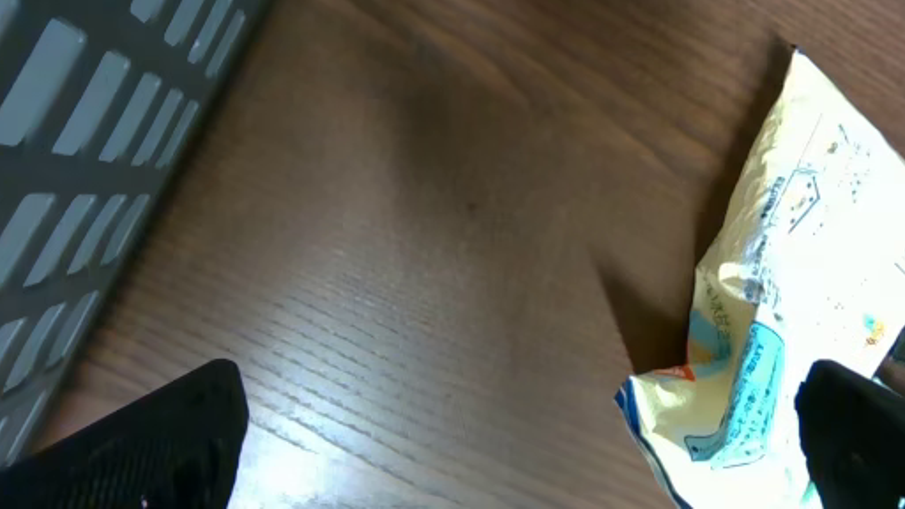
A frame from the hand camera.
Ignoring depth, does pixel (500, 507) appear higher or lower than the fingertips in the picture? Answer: lower
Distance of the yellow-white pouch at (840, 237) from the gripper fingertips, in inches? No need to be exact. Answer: 8 inches
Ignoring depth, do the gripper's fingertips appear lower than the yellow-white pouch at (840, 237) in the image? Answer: yes
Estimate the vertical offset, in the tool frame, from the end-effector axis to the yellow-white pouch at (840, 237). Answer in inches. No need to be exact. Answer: down by 2 inches
